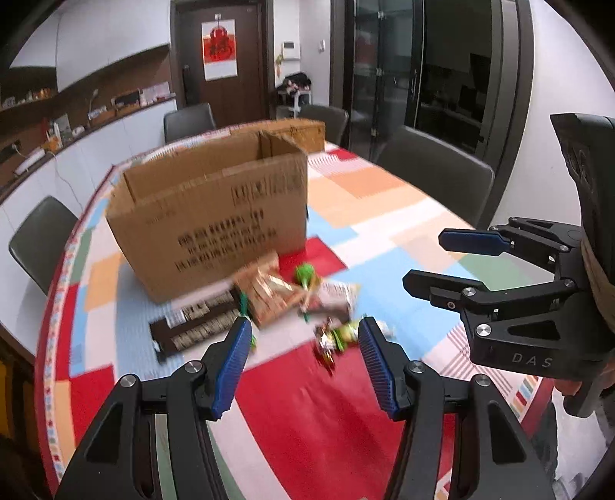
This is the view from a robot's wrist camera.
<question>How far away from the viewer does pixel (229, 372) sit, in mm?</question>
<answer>83 mm</answer>
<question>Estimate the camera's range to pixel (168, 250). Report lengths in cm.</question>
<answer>22.7 cm</answer>
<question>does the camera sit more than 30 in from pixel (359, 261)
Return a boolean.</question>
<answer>False</answer>
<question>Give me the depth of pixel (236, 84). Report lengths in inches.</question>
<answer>70.7 in</answer>
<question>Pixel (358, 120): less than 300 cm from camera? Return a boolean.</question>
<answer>True</answer>
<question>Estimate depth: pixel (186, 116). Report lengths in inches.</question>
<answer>50.5 in</answer>
